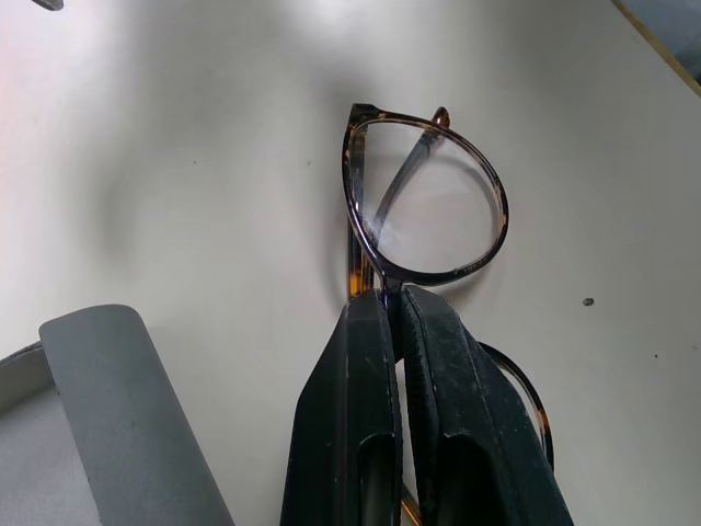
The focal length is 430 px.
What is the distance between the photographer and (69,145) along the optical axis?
0.176 m

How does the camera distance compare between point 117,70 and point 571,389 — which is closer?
point 571,389

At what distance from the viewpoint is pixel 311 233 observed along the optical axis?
14.1cm

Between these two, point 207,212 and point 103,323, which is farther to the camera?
point 207,212

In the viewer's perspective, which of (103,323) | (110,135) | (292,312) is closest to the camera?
(103,323)

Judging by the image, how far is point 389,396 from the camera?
0.215 feet

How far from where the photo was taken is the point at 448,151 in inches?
5.51

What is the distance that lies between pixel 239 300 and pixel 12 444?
88mm

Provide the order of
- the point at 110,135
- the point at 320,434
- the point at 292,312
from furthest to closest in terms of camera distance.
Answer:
the point at 110,135
the point at 292,312
the point at 320,434

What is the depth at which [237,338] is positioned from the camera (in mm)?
136

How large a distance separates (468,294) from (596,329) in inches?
1.37

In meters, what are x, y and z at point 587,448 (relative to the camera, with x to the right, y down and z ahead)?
(0.059, 0.046, 0.108)

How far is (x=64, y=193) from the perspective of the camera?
0.169 meters

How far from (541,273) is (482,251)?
1.8 cm

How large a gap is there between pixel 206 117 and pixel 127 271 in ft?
0.210

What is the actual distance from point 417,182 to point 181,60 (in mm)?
113

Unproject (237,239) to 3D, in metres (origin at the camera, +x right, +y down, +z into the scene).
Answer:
(-0.039, -0.009, 0.146)

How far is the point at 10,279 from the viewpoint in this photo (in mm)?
163

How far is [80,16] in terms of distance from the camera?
19.5 centimetres

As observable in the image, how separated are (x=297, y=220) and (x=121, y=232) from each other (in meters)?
0.068

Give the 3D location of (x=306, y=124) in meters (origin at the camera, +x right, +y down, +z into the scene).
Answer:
(-0.016, -0.050, 0.154)

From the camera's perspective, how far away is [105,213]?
6.34 inches
